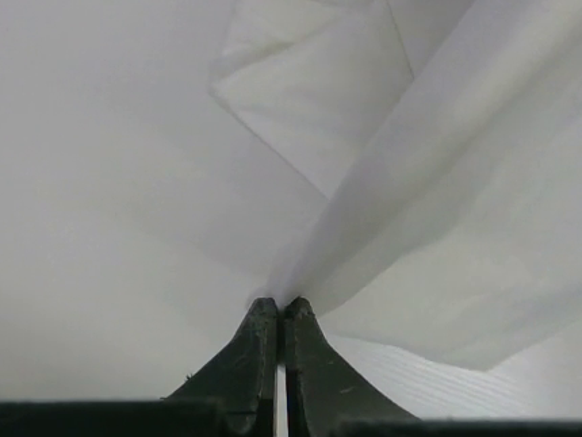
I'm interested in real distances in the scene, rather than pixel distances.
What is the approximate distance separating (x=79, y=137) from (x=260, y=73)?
14.4cm

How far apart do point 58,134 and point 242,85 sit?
0.148 metres

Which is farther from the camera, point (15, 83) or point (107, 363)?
point (107, 363)

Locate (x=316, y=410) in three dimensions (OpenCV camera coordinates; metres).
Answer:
(0.003, 0.027, 0.072)

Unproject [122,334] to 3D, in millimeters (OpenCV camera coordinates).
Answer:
(-131, 91, 404)

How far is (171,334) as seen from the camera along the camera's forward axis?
389 mm

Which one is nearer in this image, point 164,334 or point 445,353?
point 445,353

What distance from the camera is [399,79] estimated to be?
11.91 inches

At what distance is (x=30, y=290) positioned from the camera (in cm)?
42.2

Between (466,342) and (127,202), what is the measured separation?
0.246m

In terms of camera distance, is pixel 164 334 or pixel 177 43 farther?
pixel 164 334

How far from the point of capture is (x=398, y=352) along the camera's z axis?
339 mm

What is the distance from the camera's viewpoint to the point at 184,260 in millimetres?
372

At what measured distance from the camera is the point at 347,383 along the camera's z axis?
0.085 m

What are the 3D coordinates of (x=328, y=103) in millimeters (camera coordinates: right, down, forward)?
(22, -68, 317)

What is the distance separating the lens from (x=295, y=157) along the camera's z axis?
331 millimetres

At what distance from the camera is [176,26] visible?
334 millimetres

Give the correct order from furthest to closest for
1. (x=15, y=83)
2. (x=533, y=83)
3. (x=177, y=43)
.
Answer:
(x=15, y=83)
(x=177, y=43)
(x=533, y=83)

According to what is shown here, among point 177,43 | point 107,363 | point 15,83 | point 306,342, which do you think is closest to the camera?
point 306,342

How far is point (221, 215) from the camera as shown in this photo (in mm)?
355

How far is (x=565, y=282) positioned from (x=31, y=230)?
0.374 meters

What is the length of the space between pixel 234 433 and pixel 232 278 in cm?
32.6

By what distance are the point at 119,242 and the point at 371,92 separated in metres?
0.208
